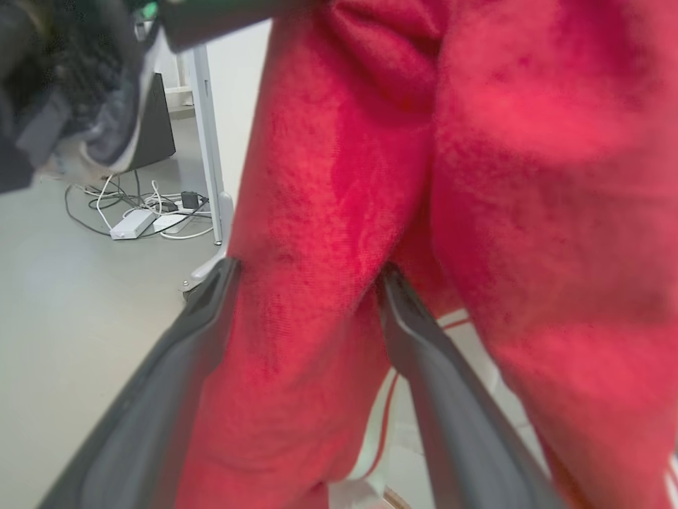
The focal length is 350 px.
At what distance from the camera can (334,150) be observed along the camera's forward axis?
86mm

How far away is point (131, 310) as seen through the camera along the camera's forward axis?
0.833 metres

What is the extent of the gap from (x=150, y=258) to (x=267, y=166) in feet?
3.679

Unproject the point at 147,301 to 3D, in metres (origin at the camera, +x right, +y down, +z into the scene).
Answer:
(-0.505, 0.125, 0.870)

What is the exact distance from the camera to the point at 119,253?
106.4 cm

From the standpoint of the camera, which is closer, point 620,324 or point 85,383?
point 620,324

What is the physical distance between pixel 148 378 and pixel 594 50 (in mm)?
93

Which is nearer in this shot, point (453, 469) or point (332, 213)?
point (453, 469)

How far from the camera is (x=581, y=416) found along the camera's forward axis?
59 mm

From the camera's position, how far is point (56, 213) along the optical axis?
1.315 m

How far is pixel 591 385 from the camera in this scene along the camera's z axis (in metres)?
0.058

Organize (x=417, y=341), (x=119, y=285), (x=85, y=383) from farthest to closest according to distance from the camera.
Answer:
(x=119, y=285) > (x=85, y=383) > (x=417, y=341)

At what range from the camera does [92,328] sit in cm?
77.4

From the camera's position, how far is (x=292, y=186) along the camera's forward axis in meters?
0.087

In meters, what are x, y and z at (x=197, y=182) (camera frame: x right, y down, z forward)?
(-0.710, -0.357, 1.671)

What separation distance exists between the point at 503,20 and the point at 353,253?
0.056m

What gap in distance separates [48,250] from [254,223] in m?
1.360
